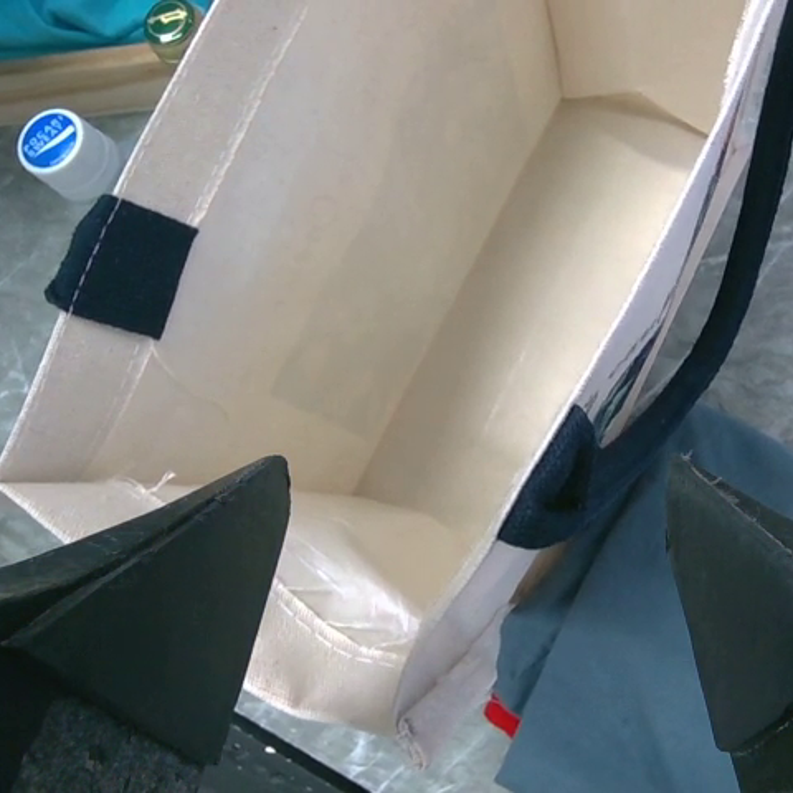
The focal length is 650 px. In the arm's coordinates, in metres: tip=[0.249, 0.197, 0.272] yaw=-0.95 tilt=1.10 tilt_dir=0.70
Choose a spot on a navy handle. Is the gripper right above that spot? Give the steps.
Navy handle: pixel (579, 478)
Going straight down, the gripper lands at: (561, 515)
Offset right in the picture ~ 0.023 m
Offset up in the picture ~ 0.001 m
Picture right, in the arm's axes = (cos(yaw), sin(yaw)) = (cos(-0.95), sin(-0.95)) = (0.582, -0.813)
Picture up, in the arm's axes = (-sin(yaw), cos(yaw)) = (0.813, 0.582)
Move = offset right * picture right + offset up * picture up = 0.023 * (0.582, -0.813) + 0.001 * (0.813, 0.582) = (0.014, -0.018) m
Goal = tip + move = (0.249, 0.197) + (0.014, -0.018) = (0.263, 0.179) m
Length of the move = sqrt(0.014**2 + (-0.018)**2) = 0.023 m
Lined up (within 0.02 m)? 0.023 >= 0.02, so no
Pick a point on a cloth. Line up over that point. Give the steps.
Cloth: pixel (598, 676)
Going straight down, the gripper lands at: (561, 515)
Offset right in the picture ~ 0.021 m
Offset up in the picture ~ -0.084 m
Picture right, in the arm's axes = (cos(yaw), sin(yaw)) = (cos(-0.95), sin(-0.95)) = (0.582, -0.813)
Picture up, in the arm's axes = (-sin(yaw), cos(yaw)) = (0.813, 0.582)
Move = offset right * picture right + offset up * picture up = 0.021 * (0.582, -0.813) + (-0.084) * (0.813, 0.582) = (-0.056, -0.066) m
Goal = tip + move = (0.249, 0.197) + (-0.056, -0.066) = (0.193, 0.131) m
Length of the move = sqrt((-0.056)**2 + (-0.066)**2) = 0.087 m
Lined up before moving (within 0.02 m)? 0.087 >= 0.02, so no
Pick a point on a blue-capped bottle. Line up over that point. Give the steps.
Blue-capped bottle: pixel (61, 149)
Going straight down, the gripper lands at: (561, 515)
Offset right in the picture ~ -0.181 m
Offset up in the picture ~ 0.138 m
Picture right, in the arm's axes = (cos(yaw), sin(yaw)) = (cos(-0.95), sin(-0.95)) = (0.582, -0.813)
Picture up, in the arm's axes = (-sin(yaw), cos(yaw)) = (0.813, 0.582)
Move = offset right * picture right + offset up * picture up = -0.181 * (0.582, -0.813) + 0.138 * (0.813, 0.582) = (0.007, 0.227) m
Goal = tip + move = (0.249, 0.197) + (0.007, 0.227) = (0.256, 0.424) m
Length of the move = sqrt(0.007**2 + 0.227**2) = 0.227 m
Lined up before moving (within 0.02 m)? 0.227 >= 0.02, so no
